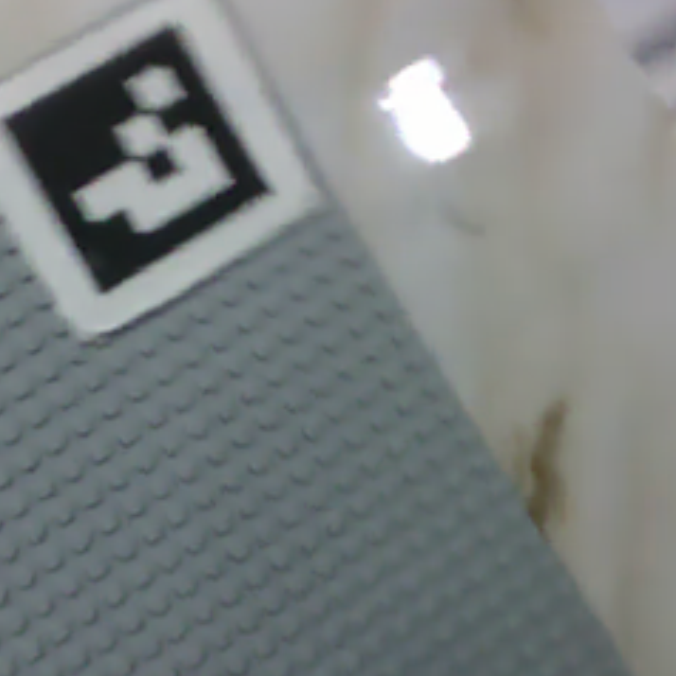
> the black-and-white corner marker how wide
Reply in plain English.
It's about 0.072m across.
> What's the camera depth reading for the black-and-white corner marker? Reply in plain English.
It's about 0.315m away.
